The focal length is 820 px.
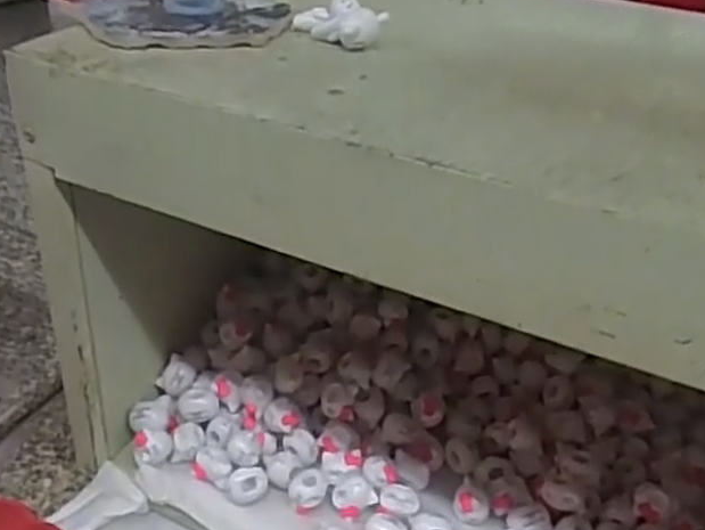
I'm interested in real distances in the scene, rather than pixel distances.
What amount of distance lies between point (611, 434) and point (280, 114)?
1.154 ft

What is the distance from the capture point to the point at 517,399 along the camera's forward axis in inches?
23.32

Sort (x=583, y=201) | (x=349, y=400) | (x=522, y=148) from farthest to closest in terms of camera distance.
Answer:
(x=349, y=400)
(x=522, y=148)
(x=583, y=201)

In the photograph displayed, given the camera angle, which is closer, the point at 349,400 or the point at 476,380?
the point at 349,400

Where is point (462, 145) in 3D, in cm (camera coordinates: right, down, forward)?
(4.3, -4.7, 31.8)

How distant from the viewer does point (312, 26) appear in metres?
0.419

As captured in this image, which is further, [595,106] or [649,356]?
[595,106]

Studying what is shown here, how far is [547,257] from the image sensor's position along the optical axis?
300 mm

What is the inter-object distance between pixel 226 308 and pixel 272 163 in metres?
0.262

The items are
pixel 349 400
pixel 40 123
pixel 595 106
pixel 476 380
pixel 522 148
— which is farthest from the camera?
pixel 476 380

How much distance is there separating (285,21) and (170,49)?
0.069 m

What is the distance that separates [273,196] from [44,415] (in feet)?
1.113

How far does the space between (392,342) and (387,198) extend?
0.873 ft

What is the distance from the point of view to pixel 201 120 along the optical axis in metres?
0.349

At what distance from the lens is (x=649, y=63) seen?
40.4 cm

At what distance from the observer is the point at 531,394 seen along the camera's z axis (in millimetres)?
587

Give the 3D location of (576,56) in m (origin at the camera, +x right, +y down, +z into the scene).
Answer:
(0.113, -0.105, 0.412)

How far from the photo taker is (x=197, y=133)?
1.157ft

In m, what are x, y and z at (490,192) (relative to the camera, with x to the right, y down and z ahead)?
(0.051, -0.027, 0.302)

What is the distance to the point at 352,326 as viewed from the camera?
57.5 cm

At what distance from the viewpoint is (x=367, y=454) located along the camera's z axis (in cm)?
52.6

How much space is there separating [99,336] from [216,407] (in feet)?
0.304

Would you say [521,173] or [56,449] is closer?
[521,173]
